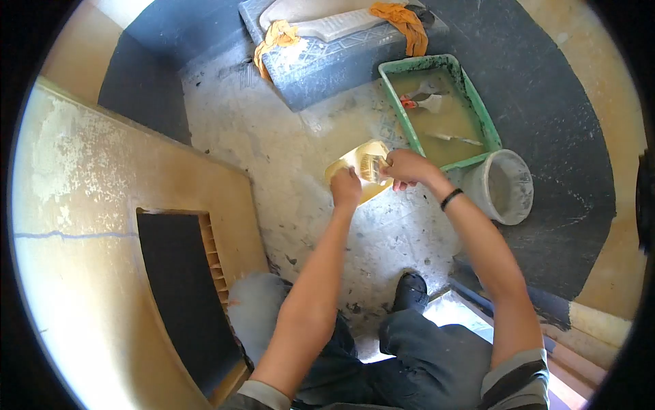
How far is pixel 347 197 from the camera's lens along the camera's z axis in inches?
17.59

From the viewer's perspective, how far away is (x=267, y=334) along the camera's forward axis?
0.269m

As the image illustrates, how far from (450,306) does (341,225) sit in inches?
20.66

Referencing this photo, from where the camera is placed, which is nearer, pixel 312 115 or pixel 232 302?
pixel 232 302

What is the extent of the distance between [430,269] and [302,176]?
1.698 ft

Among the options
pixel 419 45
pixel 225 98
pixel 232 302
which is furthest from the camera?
pixel 225 98

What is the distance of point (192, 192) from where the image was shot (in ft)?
1.108

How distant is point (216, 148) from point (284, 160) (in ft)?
0.958

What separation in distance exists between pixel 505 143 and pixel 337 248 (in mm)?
605

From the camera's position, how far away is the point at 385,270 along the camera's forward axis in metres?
0.620

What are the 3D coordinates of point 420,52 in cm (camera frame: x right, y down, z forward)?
(28.9, -49.9, 52.7)

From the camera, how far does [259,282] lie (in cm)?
28.8

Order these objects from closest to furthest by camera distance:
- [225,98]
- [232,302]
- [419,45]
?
1. [232,302]
2. [419,45]
3. [225,98]

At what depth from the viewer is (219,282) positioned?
1.236 ft

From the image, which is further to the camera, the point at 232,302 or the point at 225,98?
the point at 225,98

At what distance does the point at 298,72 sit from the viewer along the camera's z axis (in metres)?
0.489

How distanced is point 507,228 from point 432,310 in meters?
0.356

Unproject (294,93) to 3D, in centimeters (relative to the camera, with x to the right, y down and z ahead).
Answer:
(-11.9, -32.7, 56.6)

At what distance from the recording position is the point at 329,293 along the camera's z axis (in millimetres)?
289

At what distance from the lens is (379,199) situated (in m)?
0.641

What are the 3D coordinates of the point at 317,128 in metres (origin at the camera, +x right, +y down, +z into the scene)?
(-0.056, -0.245, 0.672)

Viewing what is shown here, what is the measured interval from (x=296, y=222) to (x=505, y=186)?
71.8 cm

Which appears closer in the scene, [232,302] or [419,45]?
[232,302]
